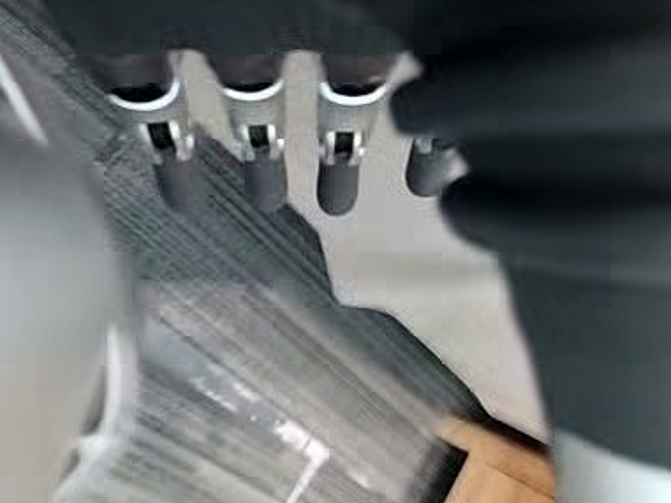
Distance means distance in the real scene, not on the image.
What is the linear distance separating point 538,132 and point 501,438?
0.942m

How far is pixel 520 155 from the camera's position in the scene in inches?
2.56

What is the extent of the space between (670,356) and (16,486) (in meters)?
0.156

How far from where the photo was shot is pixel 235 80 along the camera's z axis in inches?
5.21

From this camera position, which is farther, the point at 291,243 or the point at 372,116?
the point at 291,243

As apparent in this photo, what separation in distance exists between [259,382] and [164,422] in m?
0.143

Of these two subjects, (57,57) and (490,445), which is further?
(490,445)

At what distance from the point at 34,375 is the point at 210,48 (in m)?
0.107

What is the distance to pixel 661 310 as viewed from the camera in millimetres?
64

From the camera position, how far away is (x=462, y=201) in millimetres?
75

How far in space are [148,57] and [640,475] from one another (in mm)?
108

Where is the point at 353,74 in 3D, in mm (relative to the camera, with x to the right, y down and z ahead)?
(4, -43, 130)

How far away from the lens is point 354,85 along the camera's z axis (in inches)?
5.45

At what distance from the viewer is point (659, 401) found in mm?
69

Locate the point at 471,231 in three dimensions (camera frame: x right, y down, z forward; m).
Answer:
(0.018, -0.003, 0.075)

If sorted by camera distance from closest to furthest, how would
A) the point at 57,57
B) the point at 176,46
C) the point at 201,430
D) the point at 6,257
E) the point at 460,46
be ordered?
the point at 460,46 < the point at 176,46 < the point at 6,257 < the point at 57,57 < the point at 201,430

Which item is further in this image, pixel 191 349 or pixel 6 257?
pixel 191 349

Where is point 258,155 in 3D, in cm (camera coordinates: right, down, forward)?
(-2.5, -3.1, 16.7)

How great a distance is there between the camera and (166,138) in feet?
0.463

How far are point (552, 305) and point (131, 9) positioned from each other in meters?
0.076

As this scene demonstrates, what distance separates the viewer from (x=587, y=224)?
62 mm

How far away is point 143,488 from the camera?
0.687 metres

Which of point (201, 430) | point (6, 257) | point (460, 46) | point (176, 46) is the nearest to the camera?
point (460, 46)
